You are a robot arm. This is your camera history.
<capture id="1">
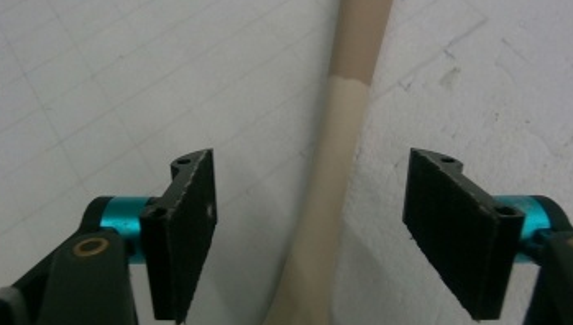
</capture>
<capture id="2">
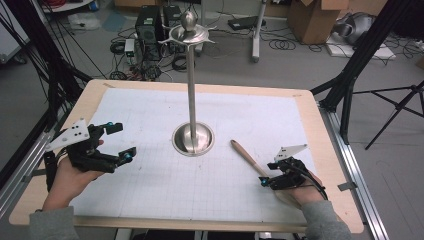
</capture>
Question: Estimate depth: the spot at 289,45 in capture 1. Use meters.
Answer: Approx. 0.144 meters

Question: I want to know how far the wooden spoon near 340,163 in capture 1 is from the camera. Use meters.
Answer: Approx. 0.126 meters

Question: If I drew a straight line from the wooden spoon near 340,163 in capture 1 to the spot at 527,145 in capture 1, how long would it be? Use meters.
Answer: Approx. 0.065 meters

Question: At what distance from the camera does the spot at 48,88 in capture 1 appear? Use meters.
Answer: Approx. 0.142 meters

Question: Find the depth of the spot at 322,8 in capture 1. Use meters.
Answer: Approx. 0.149 meters

